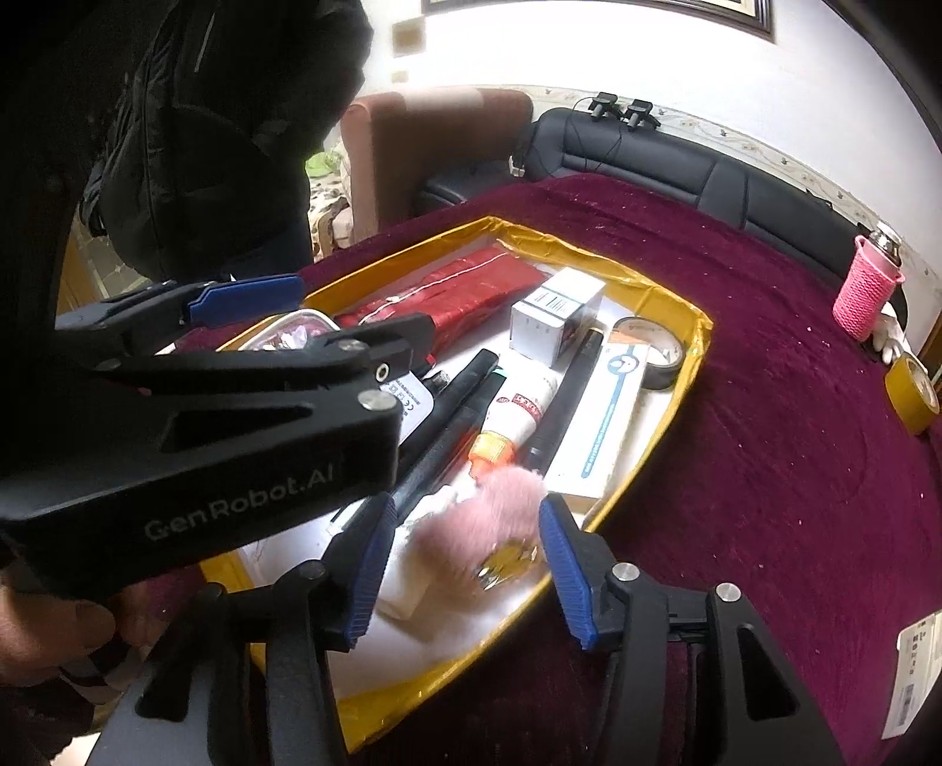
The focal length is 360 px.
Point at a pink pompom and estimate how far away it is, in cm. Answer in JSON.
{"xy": [456, 538], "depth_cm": 12.9}
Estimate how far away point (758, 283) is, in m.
0.338
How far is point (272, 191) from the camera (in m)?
0.439
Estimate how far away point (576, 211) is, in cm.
43.2
